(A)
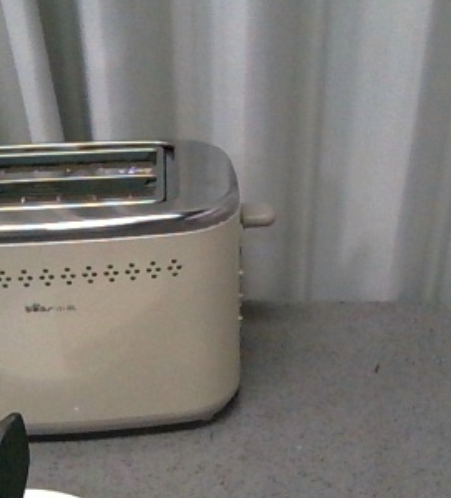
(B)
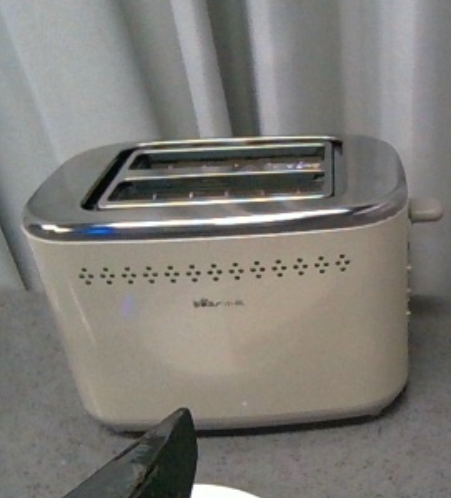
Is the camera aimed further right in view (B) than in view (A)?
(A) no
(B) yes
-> (A) no
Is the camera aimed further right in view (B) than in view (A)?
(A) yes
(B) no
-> (B) no
